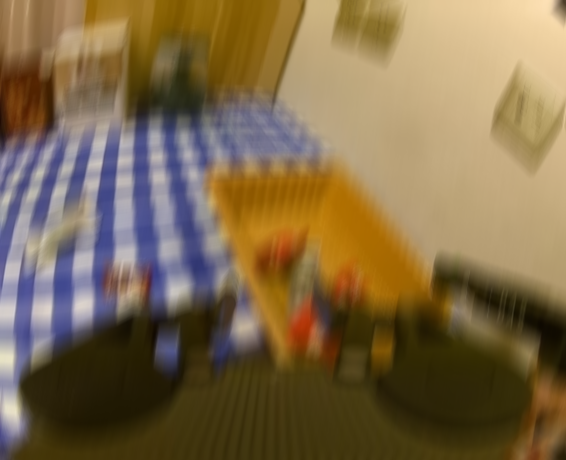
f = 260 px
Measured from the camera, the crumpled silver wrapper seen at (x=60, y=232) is 23.4 cm away.
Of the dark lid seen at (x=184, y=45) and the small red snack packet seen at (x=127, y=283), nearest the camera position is the small red snack packet.
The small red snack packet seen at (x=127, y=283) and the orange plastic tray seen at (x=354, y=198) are 30.5 cm apart.
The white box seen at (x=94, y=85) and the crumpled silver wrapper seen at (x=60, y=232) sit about 27.4 cm from each other.
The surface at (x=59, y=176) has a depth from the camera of 31.0 cm.
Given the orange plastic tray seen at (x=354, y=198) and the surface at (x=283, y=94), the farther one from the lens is the surface at (x=283, y=94).
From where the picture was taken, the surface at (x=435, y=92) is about 30.7 cm away.
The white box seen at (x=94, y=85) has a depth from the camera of 32.8 cm.
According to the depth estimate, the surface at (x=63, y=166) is 32.5 cm from the camera.
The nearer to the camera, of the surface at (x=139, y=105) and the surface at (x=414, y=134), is the surface at (x=414, y=134).
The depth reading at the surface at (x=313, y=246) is 35.0 cm.
